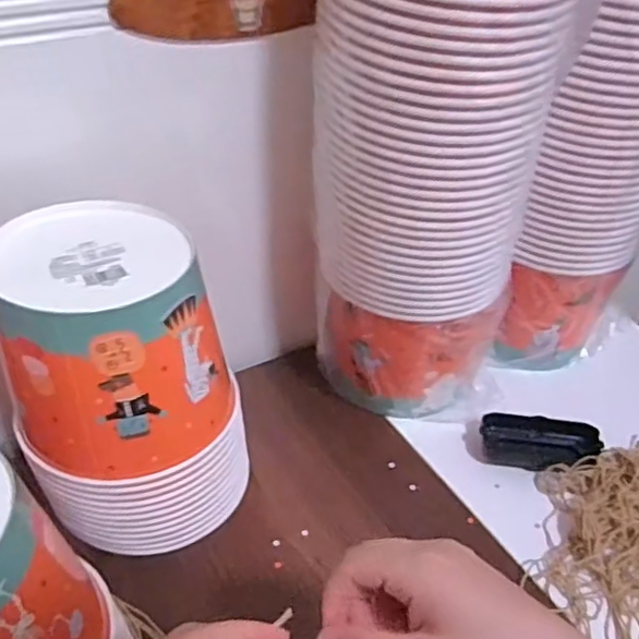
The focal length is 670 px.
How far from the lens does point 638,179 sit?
55.9 cm

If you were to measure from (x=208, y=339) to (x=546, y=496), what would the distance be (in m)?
0.327

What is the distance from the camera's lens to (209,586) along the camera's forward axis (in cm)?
50.8

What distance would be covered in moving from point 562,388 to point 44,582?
53.2 centimetres

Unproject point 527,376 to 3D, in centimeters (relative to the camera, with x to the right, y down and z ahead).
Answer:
(22.3, 6.4, 70.2)

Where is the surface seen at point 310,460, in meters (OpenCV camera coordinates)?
(-0.008, 0.131, 0.601)

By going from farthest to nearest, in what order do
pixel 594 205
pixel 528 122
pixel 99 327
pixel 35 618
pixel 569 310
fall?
pixel 569 310
pixel 594 205
pixel 528 122
pixel 99 327
pixel 35 618

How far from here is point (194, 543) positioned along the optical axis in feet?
1.765

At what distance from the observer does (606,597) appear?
486 millimetres

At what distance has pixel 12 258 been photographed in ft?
1.512

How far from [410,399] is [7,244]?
1.129 ft

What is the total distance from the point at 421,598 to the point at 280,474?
327 mm

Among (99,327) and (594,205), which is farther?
(594,205)

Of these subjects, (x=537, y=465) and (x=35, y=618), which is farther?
(x=537, y=465)

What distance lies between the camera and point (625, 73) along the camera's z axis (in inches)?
20.10

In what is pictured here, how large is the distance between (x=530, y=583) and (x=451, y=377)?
202 mm

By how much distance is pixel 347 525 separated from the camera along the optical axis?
54.1cm

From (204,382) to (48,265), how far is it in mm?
120

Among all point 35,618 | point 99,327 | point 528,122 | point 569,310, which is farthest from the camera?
point 569,310

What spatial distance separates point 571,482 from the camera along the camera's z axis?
0.568 m

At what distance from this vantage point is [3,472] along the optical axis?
1.130ft

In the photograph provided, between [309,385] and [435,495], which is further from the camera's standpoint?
[309,385]

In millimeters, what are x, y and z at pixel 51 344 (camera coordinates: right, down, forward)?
(-158, 19, 423)
